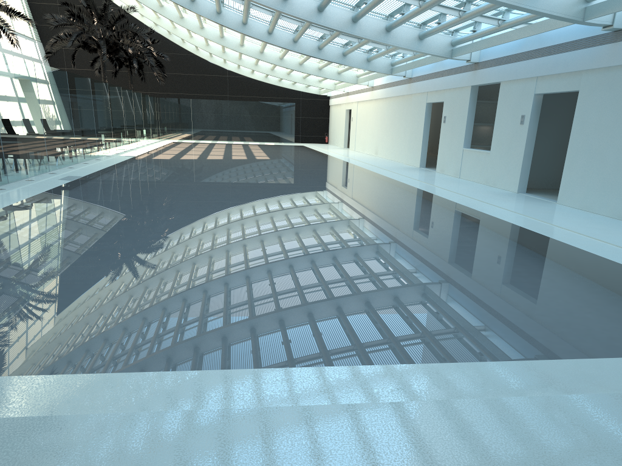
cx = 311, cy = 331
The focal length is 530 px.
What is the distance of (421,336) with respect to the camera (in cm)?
413

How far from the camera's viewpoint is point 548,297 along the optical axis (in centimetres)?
522

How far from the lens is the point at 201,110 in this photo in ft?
118

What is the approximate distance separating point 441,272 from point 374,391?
3.12 meters

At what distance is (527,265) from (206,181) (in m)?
9.65

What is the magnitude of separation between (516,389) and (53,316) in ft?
11.6

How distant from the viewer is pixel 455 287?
17.7ft

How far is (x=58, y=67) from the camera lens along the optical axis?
3495 centimetres

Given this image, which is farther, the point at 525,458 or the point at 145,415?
the point at 145,415

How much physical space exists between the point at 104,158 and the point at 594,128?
52.0 feet

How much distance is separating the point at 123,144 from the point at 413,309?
2291cm

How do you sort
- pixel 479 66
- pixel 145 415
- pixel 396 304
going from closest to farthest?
pixel 145 415 → pixel 396 304 → pixel 479 66

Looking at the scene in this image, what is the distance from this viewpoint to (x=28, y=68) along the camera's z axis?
12.9 metres

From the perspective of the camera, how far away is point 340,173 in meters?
17.0

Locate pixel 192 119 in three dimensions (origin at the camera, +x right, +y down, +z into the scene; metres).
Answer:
(-8.08, -14.41, 36.02)

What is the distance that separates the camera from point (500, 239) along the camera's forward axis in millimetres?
7848

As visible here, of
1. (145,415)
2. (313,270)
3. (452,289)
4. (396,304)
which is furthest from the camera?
(313,270)

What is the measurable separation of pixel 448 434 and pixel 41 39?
41212mm

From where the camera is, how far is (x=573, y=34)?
10.8 meters

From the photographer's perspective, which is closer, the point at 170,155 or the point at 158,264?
the point at 158,264

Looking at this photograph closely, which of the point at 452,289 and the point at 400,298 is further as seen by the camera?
the point at 452,289

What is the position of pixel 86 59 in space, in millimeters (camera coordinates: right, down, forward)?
(-14827, -17967, 34985)

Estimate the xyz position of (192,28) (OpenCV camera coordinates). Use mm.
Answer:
(-5407, -13892, 24235)
